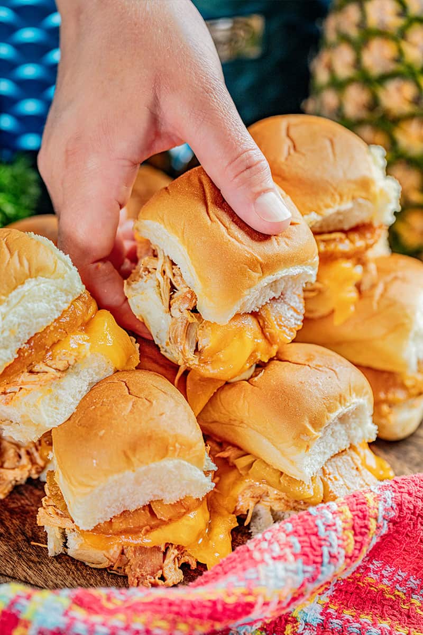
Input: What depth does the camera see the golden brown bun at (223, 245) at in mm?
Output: 353 mm.
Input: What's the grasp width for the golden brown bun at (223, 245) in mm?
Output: 64 mm.
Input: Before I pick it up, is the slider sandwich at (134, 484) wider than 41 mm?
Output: Yes.
